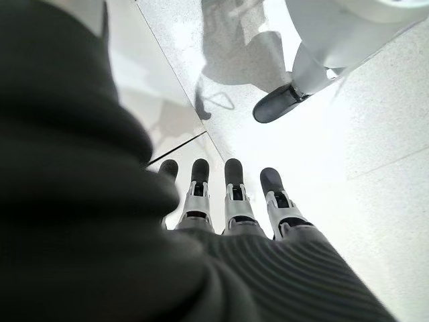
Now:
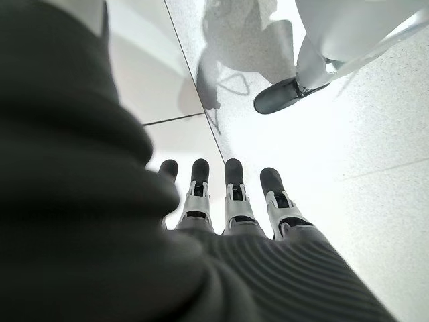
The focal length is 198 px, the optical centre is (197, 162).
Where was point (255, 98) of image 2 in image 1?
[253, 108]
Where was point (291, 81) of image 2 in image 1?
[288, 87]
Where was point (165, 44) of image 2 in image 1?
[158, 71]
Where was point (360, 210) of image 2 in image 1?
[379, 205]
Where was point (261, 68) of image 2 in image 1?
[254, 79]
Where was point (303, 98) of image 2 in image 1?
[302, 103]
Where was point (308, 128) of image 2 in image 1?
[311, 130]
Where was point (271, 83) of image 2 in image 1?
[266, 92]
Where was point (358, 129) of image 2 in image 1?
[361, 124]
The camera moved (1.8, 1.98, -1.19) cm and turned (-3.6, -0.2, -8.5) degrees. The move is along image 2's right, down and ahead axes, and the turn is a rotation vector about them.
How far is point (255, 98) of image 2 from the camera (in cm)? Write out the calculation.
In image 1: (253, 108)
Lens distortion: small
Corrected for the turn = (253, 108) rotated by (3.6, 0.2, 8.5) degrees = (263, 104)
Shift in x = 263 - 255 = 8 px, too small to triangulate
Depth ≈ 54.0 cm
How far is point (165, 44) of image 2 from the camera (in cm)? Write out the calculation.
In image 1: (158, 71)
Lens distortion: small
Corrected for the turn = (158, 71) rotated by (3.6, 0.2, 8.5) degrees = (173, 51)
Shift in x = 173 - 165 = 8 px, too small to triangulate
Depth ≈ 41.3 cm
